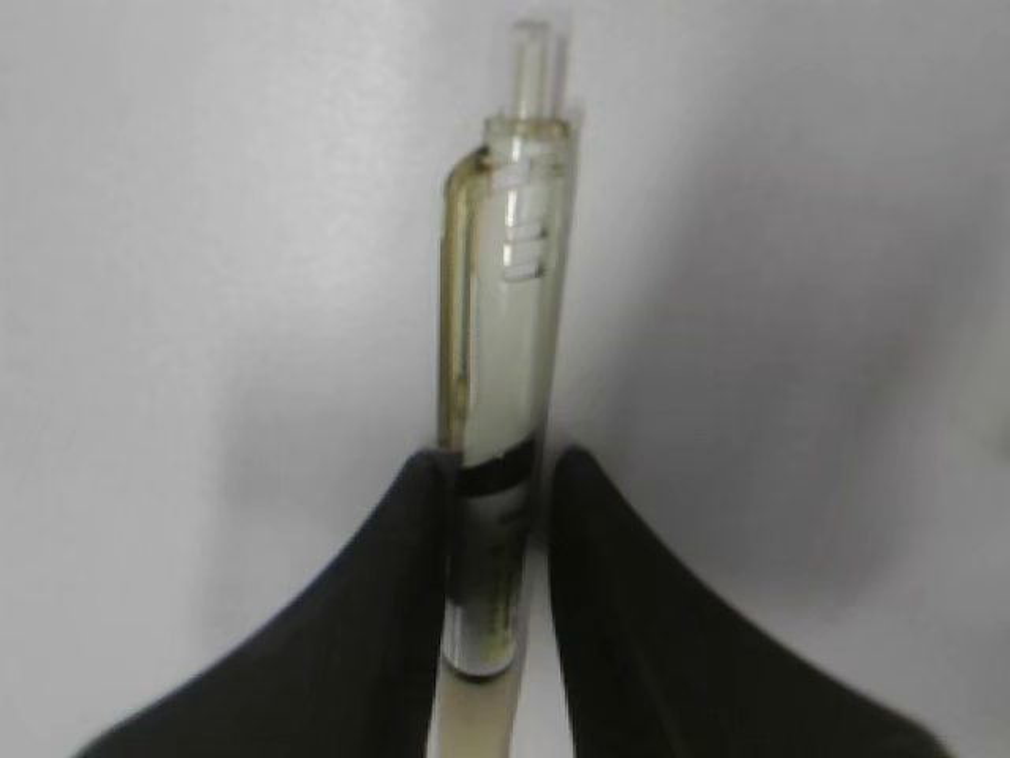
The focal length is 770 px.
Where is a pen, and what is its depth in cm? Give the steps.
Pixel: (508, 363)
Opposite edges: (439, 385), (549, 393)
Size in the image = sqrt((549 - 439)**2 + (393 - 385)**2) = 110 px
Real size ~ 1.5 cm
Depth = focal length * real size / size in the image = 770 * 1.5 / 110 = 10.5 cm
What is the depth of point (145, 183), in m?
0.102
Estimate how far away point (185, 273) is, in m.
0.106
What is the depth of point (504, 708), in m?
0.124
